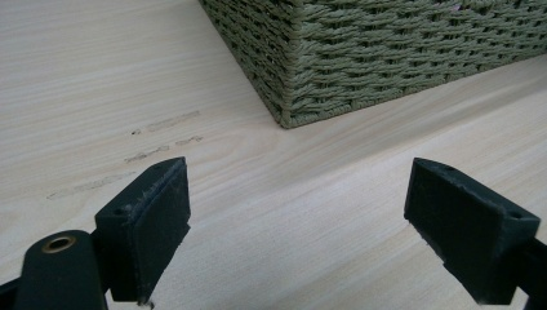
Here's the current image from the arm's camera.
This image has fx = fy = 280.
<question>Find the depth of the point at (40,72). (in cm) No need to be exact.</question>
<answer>The camera is 25 cm from the point at (40,72).</answer>
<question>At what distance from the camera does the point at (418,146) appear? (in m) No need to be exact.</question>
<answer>The depth is 0.21 m.</answer>
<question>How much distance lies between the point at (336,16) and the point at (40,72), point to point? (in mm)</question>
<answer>Around 262 mm.</answer>
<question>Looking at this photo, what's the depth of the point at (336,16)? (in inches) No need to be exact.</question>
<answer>Roughly 7 in.</answer>
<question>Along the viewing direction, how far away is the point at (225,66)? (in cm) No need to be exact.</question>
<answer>About 27 cm.</answer>
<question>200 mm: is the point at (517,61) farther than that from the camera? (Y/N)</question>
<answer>Y</answer>
